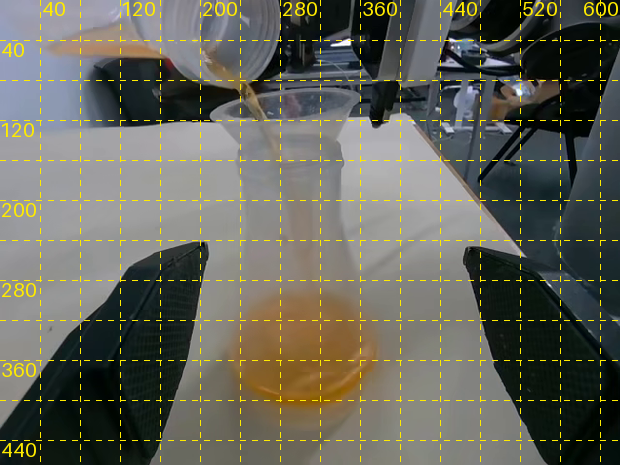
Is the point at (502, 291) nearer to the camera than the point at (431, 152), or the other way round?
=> point at (502, 291)
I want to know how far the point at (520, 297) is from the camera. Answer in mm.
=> 76
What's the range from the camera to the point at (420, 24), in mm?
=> 135
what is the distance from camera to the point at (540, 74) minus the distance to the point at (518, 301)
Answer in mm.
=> 216
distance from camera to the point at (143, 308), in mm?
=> 64
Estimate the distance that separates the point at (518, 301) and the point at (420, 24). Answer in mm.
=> 106
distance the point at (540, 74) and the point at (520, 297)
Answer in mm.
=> 291
